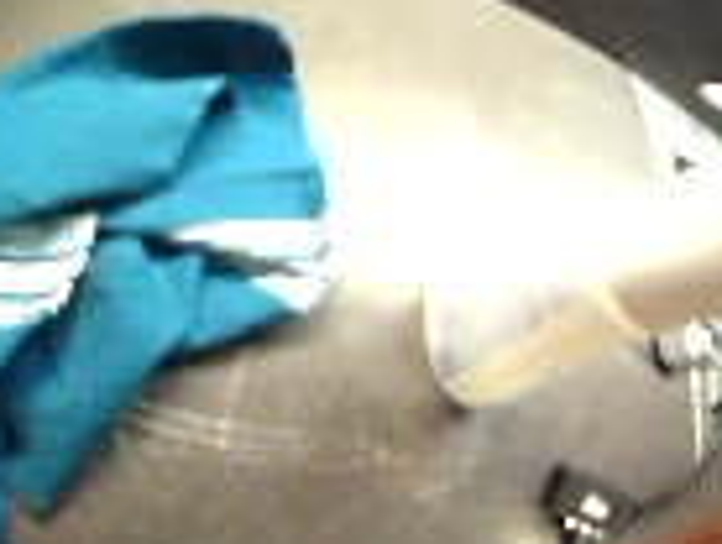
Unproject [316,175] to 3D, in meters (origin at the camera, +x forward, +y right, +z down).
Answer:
(0.281, -0.030, -0.065)

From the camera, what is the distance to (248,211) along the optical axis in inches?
10.43

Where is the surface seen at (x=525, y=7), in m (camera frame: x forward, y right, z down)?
(0.442, 0.201, -0.330)

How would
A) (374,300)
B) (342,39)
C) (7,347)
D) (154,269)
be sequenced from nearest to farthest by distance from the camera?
(7,347) < (154,269) < (374,300) < (342,39)

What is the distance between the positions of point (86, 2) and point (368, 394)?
446 millimetres

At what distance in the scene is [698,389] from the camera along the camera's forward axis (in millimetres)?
352

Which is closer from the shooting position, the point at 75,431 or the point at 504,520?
the point at 75,431

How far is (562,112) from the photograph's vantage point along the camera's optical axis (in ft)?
1.331

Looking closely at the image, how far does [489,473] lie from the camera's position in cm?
27.3

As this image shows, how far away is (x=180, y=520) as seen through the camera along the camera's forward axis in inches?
8.46

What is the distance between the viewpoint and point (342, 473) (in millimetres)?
250

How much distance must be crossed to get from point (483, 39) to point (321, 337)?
1.188 feet

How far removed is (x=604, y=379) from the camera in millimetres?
319

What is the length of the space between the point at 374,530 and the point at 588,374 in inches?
8.33

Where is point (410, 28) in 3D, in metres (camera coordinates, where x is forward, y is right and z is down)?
(0.387, 0.049, -0.245)

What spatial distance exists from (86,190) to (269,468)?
20.2 centimetres

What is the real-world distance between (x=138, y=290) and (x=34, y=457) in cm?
11.8

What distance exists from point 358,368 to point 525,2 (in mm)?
474

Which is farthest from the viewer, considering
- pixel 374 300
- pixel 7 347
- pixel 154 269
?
pixel 374 300

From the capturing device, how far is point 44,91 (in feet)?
0.820

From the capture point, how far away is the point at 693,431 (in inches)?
13.18

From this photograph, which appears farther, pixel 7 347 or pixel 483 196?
pixel 483 196

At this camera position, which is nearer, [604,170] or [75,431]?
[75,431]
